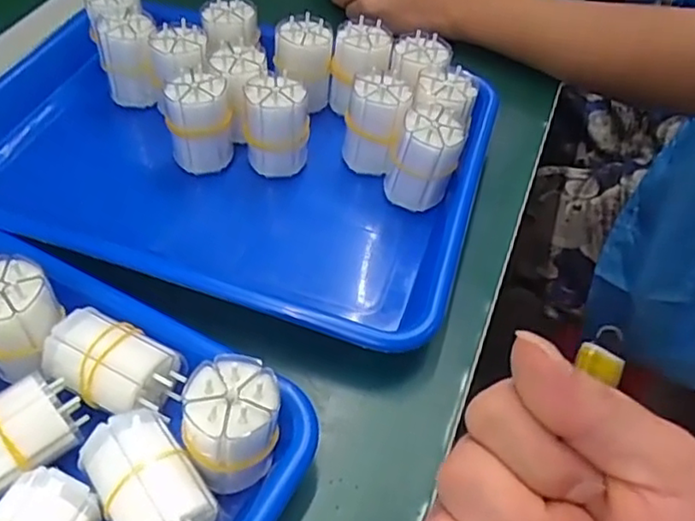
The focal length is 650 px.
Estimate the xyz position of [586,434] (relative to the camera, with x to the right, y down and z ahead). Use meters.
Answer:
(0.071, 0.052, 0.197)

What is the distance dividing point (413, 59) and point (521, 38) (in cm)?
14.4

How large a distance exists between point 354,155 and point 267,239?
8.2cm

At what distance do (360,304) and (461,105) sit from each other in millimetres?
138

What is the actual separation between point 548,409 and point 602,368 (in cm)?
3.5

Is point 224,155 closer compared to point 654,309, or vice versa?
point 224,155

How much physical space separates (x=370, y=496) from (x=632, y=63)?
1.243 ft

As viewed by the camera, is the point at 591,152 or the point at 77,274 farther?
the point at 591,152

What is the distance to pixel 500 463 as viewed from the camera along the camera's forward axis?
20.4 cm

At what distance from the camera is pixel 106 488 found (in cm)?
26.6

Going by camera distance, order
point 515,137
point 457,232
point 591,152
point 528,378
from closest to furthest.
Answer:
point 528,378
point 457,232
point 515,137
point 591,152

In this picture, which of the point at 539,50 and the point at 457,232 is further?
the point at 539,50

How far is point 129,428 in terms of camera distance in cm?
27.4

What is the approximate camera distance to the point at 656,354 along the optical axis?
75.1 cm

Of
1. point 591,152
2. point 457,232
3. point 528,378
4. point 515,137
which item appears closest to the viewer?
point 528,378

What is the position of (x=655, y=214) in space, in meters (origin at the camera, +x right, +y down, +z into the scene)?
(0.307, -0.046, 0.659)

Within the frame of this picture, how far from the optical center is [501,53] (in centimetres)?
53.6

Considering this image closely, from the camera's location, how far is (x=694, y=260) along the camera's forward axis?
67.3cm

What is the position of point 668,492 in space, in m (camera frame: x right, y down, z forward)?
(0.094, 0.068, 0.194)

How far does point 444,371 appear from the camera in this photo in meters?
0.533

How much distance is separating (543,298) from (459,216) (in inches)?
17.91

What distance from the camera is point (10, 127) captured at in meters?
0.449

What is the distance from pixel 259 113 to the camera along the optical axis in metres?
0.388
